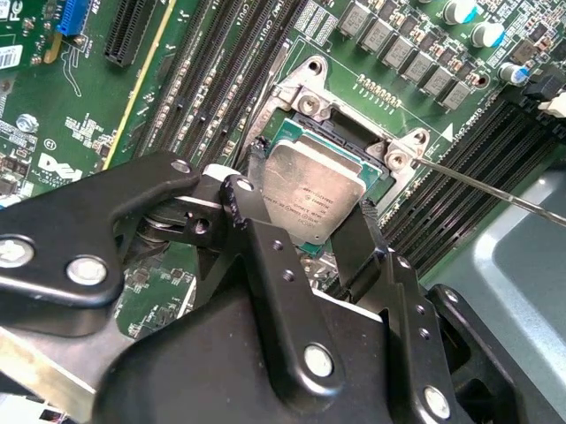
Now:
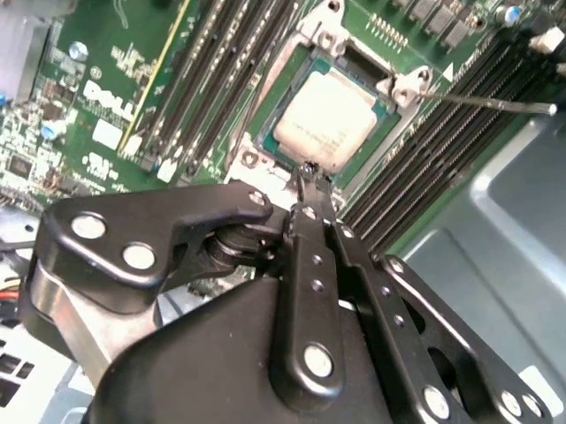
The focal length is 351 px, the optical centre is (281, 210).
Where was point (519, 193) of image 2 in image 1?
[530, 267]
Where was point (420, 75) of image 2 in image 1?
[416, 137]
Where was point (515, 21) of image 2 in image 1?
[522, 80]
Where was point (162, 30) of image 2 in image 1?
[120, 98]
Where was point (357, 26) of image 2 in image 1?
[343, 87]
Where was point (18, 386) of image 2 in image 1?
out of view
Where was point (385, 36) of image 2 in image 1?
[375, 98]
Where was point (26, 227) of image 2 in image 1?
out of view
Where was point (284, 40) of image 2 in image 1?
[260, 106]
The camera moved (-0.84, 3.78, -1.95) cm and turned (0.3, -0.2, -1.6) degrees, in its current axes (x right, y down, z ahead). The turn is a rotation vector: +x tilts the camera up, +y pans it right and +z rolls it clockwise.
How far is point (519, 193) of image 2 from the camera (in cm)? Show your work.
Same point in image 1: (530, 267)
Lens distortion: small
With the camera's turn undone = (530, 267) rotated by (-0.3, 0.2, 1.6) degrees = (530, 276)
Shift in y = 276 - 193 = 83 px
Pixels from centre = 276 - 210 = 66 px
Depth = (focal length · move down - pixels from centre · move ahead) / shift = (351 · 3.78 - 66 · (-1.95)) / 83 = (1326.78 - (-128.7)) / 83 = 1455.48 / 83 = 17.5 cm
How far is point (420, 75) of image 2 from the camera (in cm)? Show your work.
Same point in image 1: (416, 137)
Lens distortion: small
With the camera's turn undone = (416, 137) rotated by (-0.3, 0.2, 1.6) degrees = (419, 143)
Shift in y = 143 - 75 = 68 px
Pixels from centre = 143 - 210 = -67 px
Depth = (focal length · move down - pixels from centre · move ahead) / shift = (351 · 3.78 - (-67) · (-1.95)) / 68 = (1326.78 - 130.65) / 68 = 1196.13 / 68 = 17.6 cm
